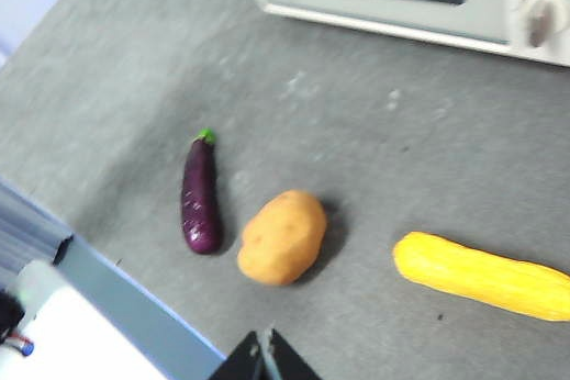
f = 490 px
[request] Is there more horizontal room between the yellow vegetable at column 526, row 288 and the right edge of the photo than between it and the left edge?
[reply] no
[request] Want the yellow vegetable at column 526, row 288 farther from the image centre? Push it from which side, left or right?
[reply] left
